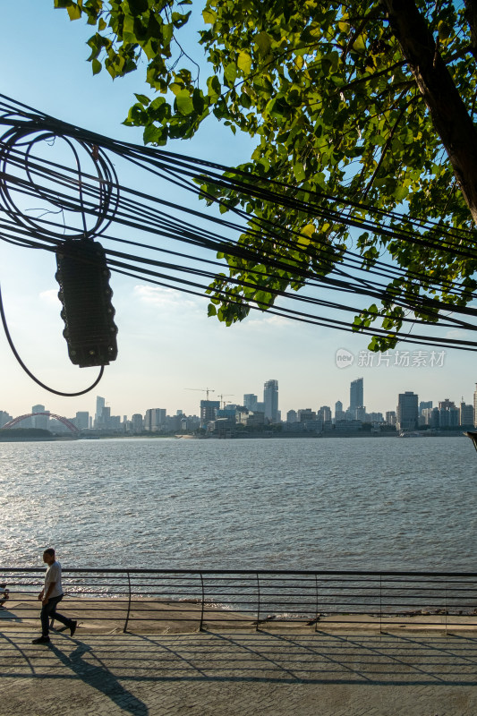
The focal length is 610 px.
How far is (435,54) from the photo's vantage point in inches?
183

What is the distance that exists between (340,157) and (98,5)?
308 cm

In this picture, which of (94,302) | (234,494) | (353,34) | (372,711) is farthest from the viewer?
(234,494)

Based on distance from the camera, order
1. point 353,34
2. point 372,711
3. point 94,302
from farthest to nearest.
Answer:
point 372,711
point 353,34
point 94,302

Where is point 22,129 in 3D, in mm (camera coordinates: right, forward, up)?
(-1478, 4164, 1567)

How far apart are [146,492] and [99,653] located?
192ft

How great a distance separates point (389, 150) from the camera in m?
7.74

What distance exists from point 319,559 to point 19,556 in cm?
1716

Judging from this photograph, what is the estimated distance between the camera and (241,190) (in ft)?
16.0

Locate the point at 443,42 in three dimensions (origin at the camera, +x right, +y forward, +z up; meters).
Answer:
(2.66, 7.88, 4.09)

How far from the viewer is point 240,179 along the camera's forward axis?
250 inches

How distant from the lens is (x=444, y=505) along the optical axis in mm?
51250

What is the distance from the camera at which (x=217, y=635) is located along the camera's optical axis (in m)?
11.1

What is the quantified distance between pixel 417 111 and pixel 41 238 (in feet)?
17.9

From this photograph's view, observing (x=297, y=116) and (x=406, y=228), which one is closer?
(x=297, y=116)

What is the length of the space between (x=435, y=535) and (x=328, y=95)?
118 ft

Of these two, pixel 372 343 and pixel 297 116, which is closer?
pixel 297 116

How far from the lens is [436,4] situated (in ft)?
22.7

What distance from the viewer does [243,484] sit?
71.6 m

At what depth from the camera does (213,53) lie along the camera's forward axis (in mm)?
7164

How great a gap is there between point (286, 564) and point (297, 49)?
27.5m

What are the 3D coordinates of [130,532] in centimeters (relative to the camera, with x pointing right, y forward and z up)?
(-742, 4166, -1200)

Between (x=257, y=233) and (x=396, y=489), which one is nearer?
(x=257, y=233)
